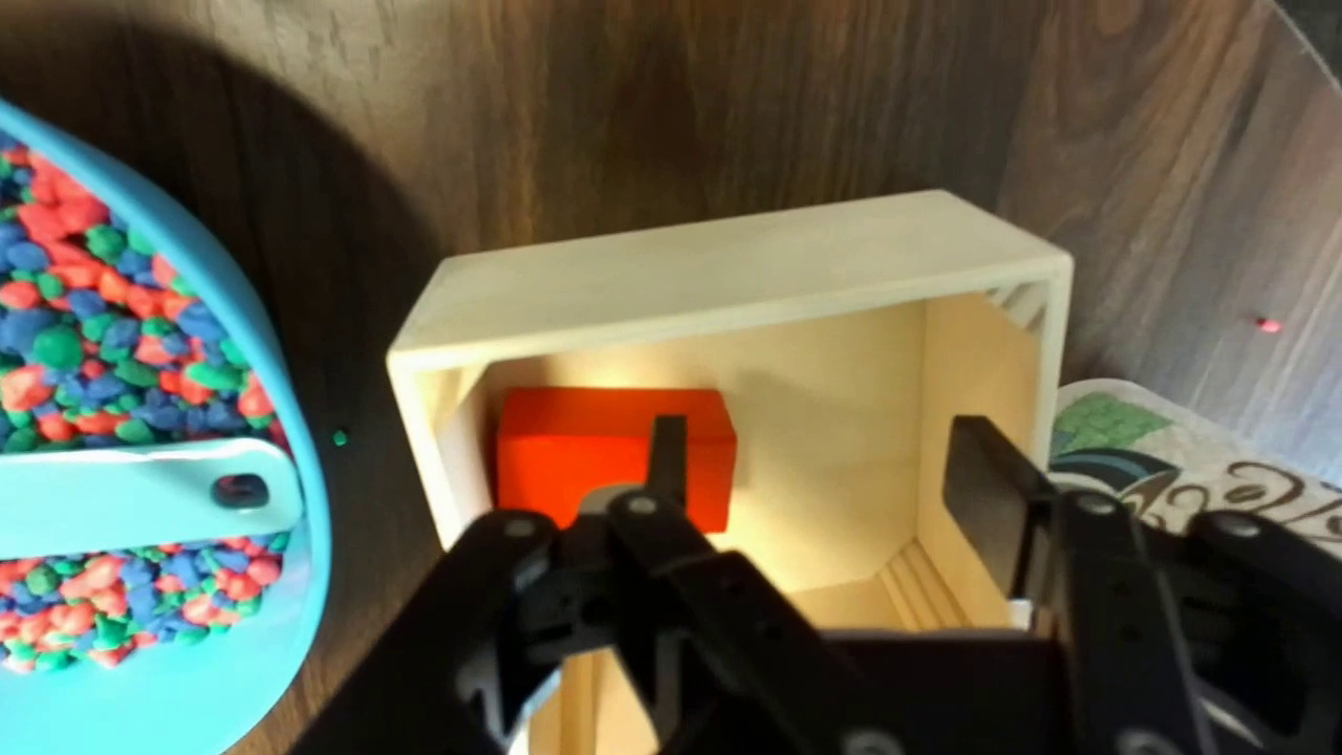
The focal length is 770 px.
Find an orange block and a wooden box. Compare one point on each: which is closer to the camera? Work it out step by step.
Orange block: at (588, 450), depth ≈ 18.2 cm
Wooden box: at (723, 277), depth ≈ 15.1 cm
Compare the depths: 15.1 < 18.2
Closer: wooden box
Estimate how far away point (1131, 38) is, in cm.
19.0
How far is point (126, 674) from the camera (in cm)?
19.5
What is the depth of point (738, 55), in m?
0.18
